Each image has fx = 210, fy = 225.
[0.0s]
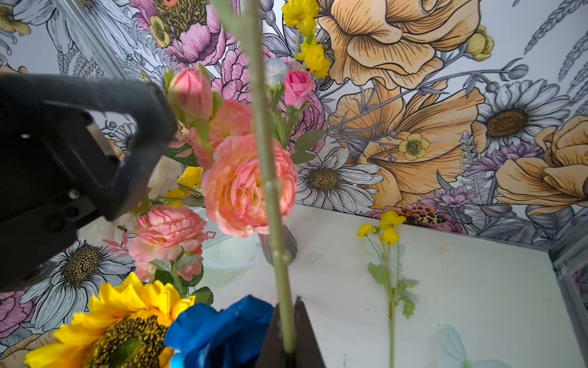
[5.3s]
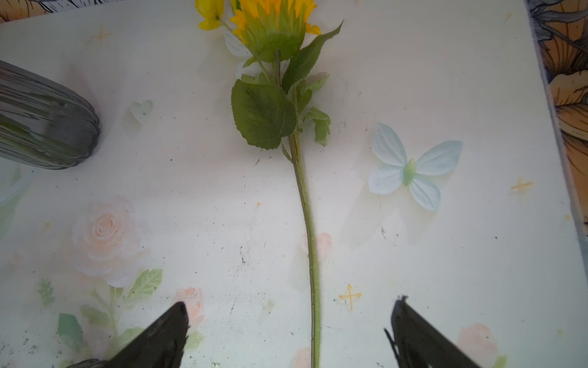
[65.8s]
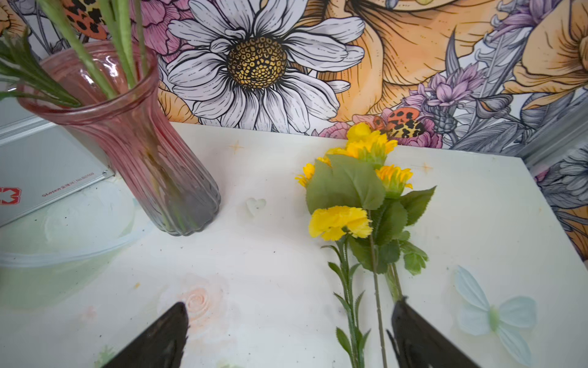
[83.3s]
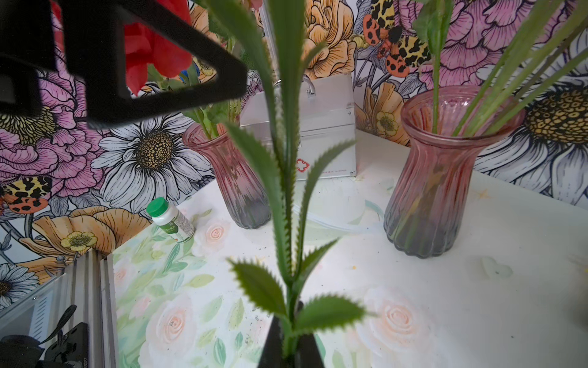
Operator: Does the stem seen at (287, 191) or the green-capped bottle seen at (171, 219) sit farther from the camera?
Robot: The green-capped bottle, it's more distant.
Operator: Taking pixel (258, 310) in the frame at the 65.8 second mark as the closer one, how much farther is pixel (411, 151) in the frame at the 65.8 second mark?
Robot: 14.9 centimetres more distance.
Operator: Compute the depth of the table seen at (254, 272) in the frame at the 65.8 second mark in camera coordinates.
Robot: 29.8 centimetres from the camera.
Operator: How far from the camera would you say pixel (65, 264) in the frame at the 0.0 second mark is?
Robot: Around 60.0 centimetres.
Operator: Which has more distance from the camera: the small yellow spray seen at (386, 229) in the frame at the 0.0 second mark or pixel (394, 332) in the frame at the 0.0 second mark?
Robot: The farther one is the small yellow spray seen at (386, 229) in the frame at the 0.0 second mark.
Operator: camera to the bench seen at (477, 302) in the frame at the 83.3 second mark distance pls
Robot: 27.9 centimetres from the camera.
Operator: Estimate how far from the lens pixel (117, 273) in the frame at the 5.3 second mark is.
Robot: About 26.8 centimetres from the camera.
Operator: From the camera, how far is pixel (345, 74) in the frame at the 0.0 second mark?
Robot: 42.5 centimetres, roughly.
